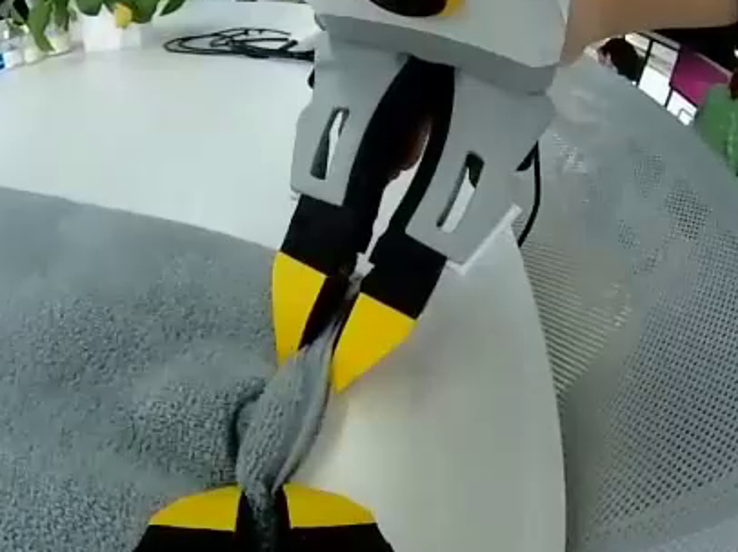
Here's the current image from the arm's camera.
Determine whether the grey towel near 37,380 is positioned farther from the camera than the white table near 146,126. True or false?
false
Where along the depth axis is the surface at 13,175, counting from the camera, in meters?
0.193 meters
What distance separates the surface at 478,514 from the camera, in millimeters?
128 millimeters
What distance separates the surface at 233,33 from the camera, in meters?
0.612 meters
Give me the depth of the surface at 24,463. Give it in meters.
0.074 meters
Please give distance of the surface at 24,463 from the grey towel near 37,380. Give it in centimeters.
3.4 centimeters
